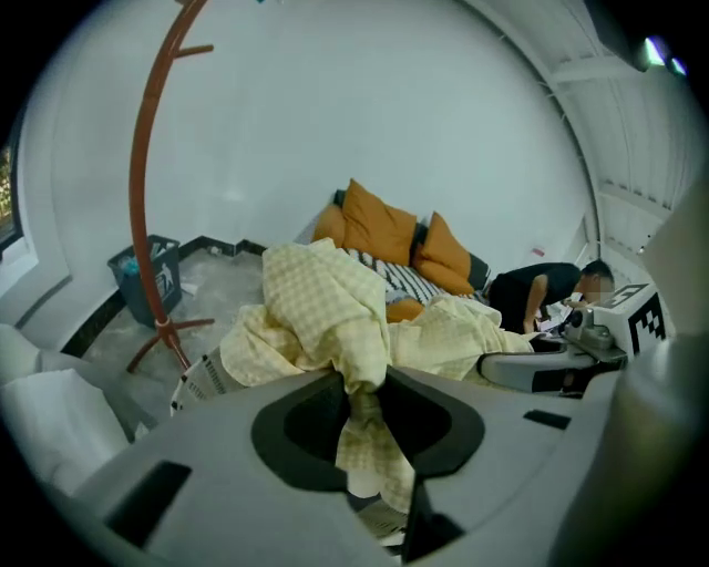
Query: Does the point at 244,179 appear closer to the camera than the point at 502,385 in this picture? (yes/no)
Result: no
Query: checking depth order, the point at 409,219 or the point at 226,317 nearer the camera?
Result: the point at 226,317
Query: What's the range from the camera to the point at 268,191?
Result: 880 mm
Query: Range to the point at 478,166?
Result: 943 mm
